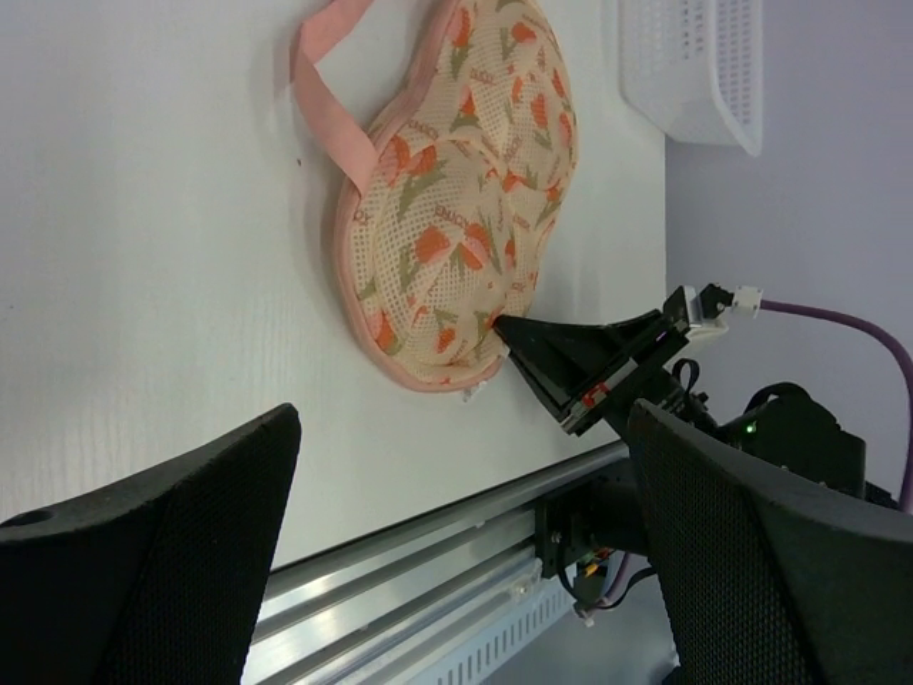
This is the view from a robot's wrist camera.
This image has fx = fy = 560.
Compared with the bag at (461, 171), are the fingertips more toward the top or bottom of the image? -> The fingertips are nearer the bottom of the image than the bag at (461, 171).
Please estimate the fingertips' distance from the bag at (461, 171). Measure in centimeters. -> About 22.4 cm from the bag.
